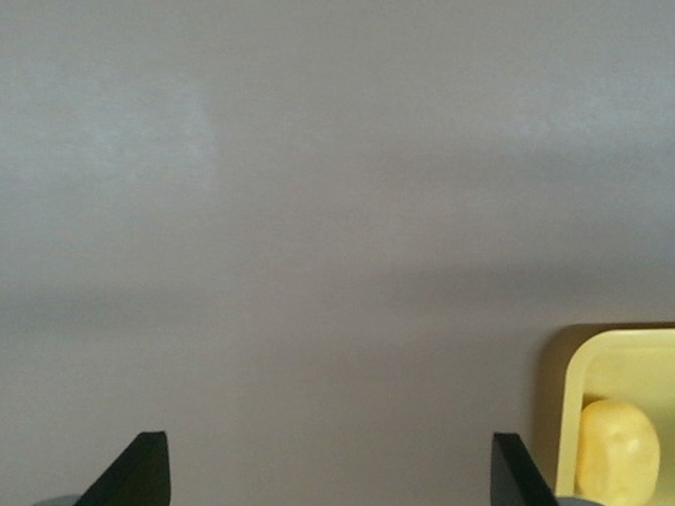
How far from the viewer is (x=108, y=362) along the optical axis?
435 millimetres

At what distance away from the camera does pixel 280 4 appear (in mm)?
392

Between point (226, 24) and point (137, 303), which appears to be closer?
point (226, 24)

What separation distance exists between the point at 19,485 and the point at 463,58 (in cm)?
48.5

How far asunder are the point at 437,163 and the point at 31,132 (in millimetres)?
297

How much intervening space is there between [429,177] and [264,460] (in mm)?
263

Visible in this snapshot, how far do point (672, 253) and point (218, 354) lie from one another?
0.367 m

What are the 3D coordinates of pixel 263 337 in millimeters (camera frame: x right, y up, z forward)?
(-57, -66, 431)

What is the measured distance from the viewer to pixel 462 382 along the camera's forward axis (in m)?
0.435

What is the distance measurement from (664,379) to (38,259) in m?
0.503

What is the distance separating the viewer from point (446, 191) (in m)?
0.411

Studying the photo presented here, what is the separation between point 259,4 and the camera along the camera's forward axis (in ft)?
1.286

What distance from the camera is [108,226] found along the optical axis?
41.8 centimetres

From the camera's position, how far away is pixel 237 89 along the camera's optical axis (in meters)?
0.401

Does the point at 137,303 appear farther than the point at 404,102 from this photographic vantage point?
Yes

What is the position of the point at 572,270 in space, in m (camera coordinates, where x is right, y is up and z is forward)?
(0.185, -0.014, 0.419)

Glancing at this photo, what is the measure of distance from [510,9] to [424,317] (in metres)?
0.236

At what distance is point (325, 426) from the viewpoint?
1.450 ft

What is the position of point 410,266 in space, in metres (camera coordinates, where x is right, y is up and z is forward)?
(0.056, -0.010, 0.420)

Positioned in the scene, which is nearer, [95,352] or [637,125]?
[637,125]

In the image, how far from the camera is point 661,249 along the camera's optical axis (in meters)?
0.416
